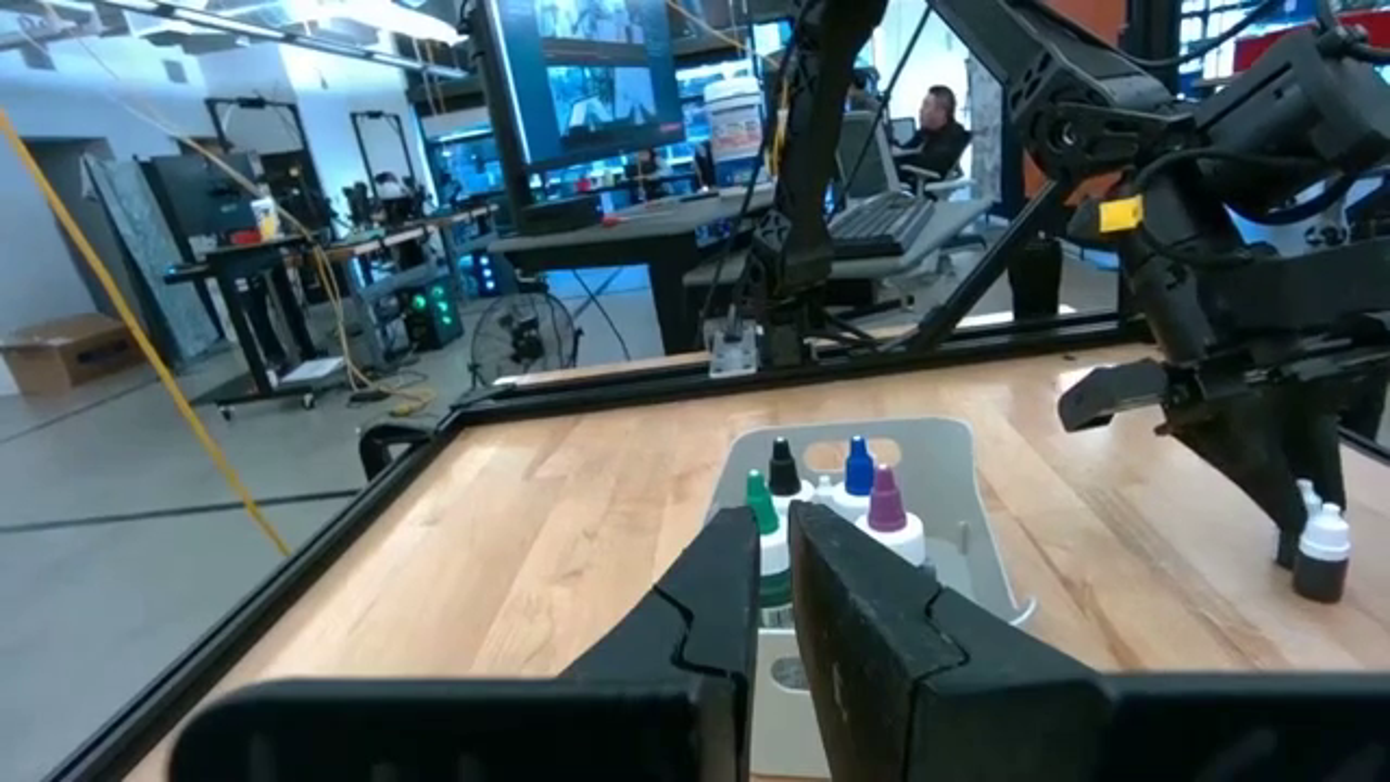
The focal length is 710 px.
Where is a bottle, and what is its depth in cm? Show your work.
Pixel: (1325, 544)
Edge pixels: (1316, 601), (1329, 504)
Apparent size = √((1329 - 1316)² + (601 - 504)²) = 98 px
Physical size ≈ 4.9 cm
Distance from the camera = focal length · physical size / apparent size = 710 · 4.9 / 98 = 35.5 cm
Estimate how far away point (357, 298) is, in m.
4.296
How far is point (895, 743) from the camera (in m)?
0.065
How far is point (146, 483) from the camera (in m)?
3.250
